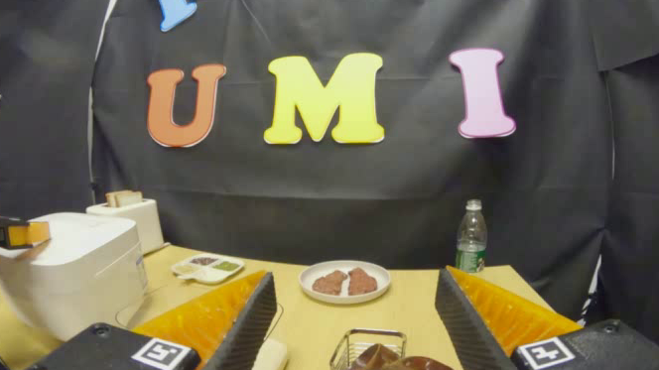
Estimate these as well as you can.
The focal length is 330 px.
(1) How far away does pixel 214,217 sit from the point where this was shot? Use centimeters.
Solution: 97.8
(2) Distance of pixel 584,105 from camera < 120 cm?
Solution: Yep.
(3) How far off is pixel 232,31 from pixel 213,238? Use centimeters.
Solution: 77.8
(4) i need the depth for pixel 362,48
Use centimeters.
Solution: 87.9
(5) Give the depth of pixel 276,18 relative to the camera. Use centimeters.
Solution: 90.6
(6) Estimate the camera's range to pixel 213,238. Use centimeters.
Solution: 98.6
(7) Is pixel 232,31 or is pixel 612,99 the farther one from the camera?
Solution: pixel 232,31
